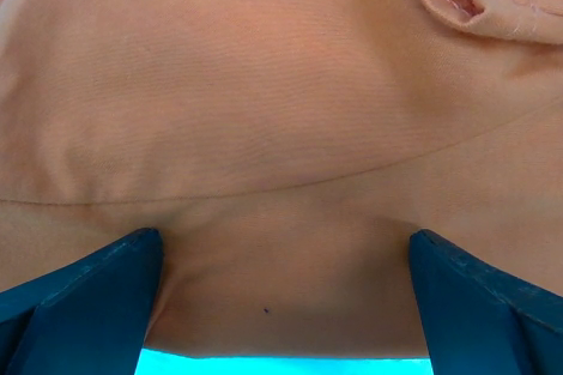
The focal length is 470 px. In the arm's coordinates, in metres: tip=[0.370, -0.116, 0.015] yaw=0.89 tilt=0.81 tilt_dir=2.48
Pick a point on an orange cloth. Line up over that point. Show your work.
Orange cloth: pixel (288, 82)
Spot straight below the gripper: (282, 238)
Gap right in the picture ≈ 0.002 m
Gap up in the picture ≈ 0.048 m
Picture right, in the arm's axes = (cos(yaw), sin(yaw)) = (cos(0.89), sin(0.89)) = (0.629, 0.777)
Picture up, in the arm's axes = (-sin(yaw), cos(yaw)) = (-0.777, 0.629)
Move = gap right × picture right + gap up × picture up = 0.002 × (0.629, 0.777) + 0.048 × (-0.777, 0.629) = (-0.036, 0.032) m
Target = tip + move = (0.370, -0.116) + (-0.036, 0.032) = (0.334, -0.084) m
Distance to move = √((-0.036)² + 0.032²) = 0.048 m
Already lined up (within 0.02 m)? 0.048 ≥ 0.02, so no
